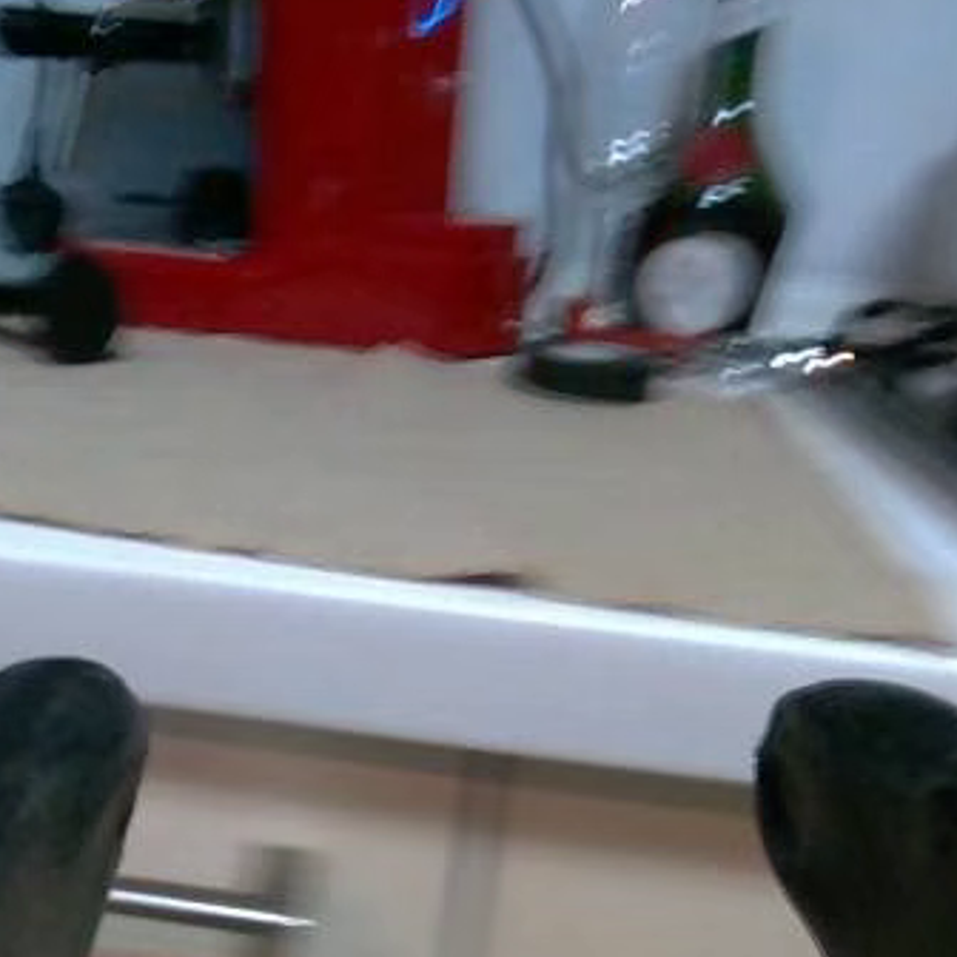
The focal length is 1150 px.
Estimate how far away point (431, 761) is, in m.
0.291
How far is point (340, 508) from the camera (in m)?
0.326
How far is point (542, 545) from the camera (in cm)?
30.9
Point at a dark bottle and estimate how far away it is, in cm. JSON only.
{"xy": [704, 243], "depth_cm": 66.2}
